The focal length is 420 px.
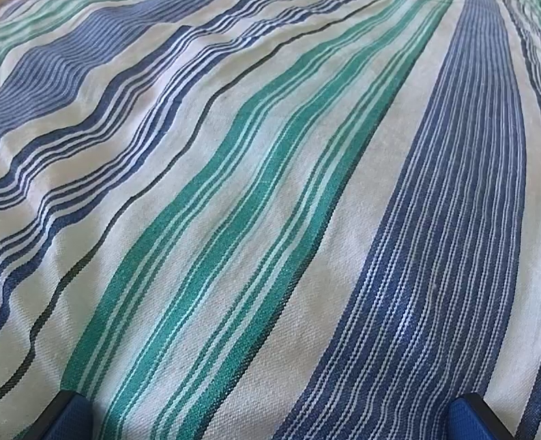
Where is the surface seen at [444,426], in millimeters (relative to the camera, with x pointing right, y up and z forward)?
(43, -49, 87)

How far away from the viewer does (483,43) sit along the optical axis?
28.8 centimetres

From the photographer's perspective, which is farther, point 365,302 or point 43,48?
point 43,48

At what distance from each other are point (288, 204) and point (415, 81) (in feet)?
0.366

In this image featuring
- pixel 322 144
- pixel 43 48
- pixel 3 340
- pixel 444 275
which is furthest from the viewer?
pixel 43 48

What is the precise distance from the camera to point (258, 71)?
0.177 meters

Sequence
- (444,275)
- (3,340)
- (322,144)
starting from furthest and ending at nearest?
(322,144), (444,275), (3,340)

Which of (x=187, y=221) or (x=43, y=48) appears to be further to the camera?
(x=43, y=48)

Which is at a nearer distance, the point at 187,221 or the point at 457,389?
the point at 457,389

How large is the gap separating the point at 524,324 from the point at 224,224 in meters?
0.092

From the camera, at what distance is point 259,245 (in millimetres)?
114

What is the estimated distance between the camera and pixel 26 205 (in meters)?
0.121

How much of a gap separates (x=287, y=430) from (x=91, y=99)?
153mm

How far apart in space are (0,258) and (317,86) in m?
0.136

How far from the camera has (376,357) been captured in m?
0.094

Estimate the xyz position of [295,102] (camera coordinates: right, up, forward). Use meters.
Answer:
(0.010, 0.046, 0.161)

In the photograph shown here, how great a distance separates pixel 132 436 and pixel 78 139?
11.4cm

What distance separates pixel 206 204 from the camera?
125 millimetres

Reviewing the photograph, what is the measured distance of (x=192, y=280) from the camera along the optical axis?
0.105 meters

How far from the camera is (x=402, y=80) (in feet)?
0.617

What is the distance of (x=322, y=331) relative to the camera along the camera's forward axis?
9.6 centimetres

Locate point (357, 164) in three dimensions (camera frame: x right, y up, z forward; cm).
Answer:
(2.9, 1.9, 13.9)

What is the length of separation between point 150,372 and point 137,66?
0.145 metres
